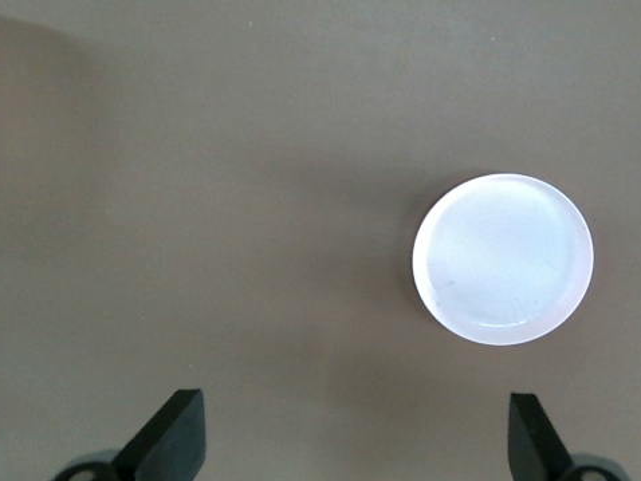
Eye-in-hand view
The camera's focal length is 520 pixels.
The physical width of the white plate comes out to 7.3 inches.
